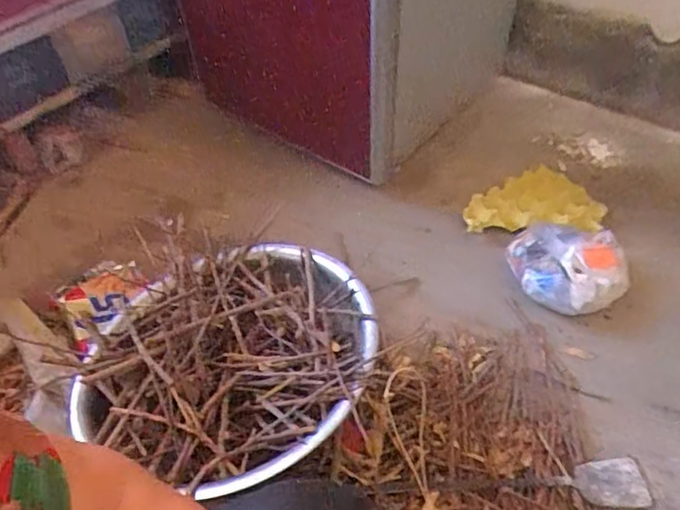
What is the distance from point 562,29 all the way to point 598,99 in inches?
7.17

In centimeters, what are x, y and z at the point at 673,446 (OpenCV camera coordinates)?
(47.4, 27.2, 78.7)

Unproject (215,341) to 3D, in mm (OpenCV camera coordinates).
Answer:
(-174, 121, 773)

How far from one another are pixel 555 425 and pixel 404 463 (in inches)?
9.41

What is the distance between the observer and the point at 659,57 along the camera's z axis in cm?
113.4

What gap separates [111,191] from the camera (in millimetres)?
1266

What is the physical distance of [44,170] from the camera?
4.000ft

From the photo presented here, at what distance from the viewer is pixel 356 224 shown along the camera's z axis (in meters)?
1.13

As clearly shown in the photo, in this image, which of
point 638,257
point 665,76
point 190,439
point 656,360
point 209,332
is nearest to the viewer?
point 190,439

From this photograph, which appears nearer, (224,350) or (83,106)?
(224,350)

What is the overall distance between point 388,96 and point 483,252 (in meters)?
0.34

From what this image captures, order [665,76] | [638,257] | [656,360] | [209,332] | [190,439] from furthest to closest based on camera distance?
[665,76]
[638,257]
[656,360]
[209,332]
[190,439]

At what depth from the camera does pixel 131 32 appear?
3.444 feet

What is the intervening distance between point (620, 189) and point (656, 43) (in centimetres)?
30.9

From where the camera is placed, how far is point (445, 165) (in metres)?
1.19

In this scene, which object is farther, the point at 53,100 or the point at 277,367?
the point at 53,100

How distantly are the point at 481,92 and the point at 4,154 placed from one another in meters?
1.03

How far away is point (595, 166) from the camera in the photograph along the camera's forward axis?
1.14 metres

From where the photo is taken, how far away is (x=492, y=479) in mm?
746

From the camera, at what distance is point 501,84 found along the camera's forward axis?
1.28 m

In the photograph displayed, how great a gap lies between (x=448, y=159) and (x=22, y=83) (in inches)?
33.50

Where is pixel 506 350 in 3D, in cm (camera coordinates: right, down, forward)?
(27.2, 15.6, 90.3)

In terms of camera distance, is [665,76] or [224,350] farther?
[665,76]
